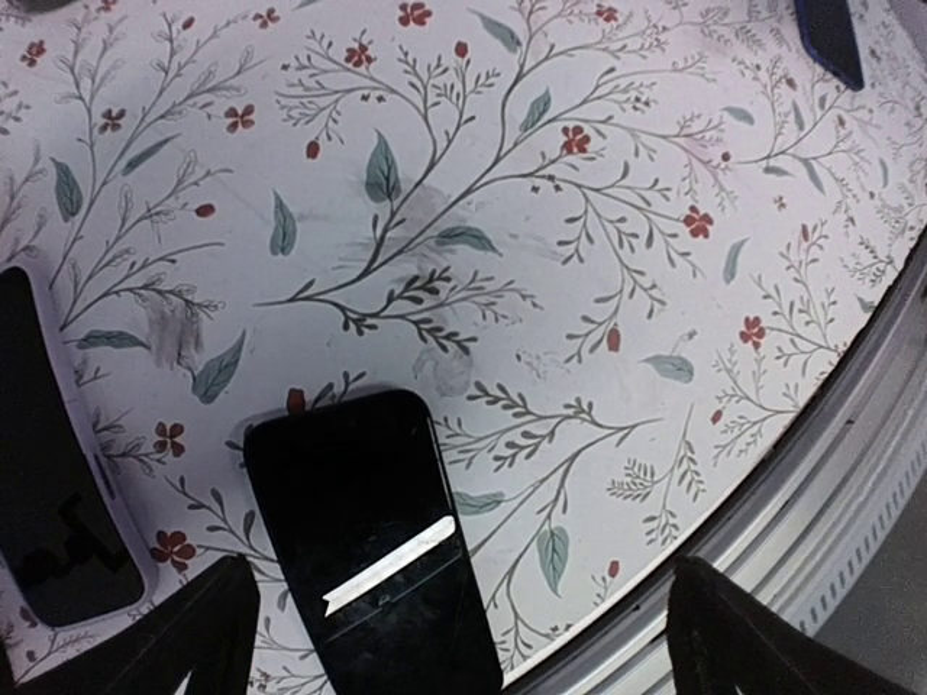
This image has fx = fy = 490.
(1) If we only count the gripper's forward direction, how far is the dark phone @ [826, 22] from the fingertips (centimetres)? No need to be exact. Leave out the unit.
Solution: 28
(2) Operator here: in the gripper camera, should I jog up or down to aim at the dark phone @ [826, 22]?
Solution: up
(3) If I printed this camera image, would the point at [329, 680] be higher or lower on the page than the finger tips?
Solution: lower
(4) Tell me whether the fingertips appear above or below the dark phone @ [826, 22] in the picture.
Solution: below
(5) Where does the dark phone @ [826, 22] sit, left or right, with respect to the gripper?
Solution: right
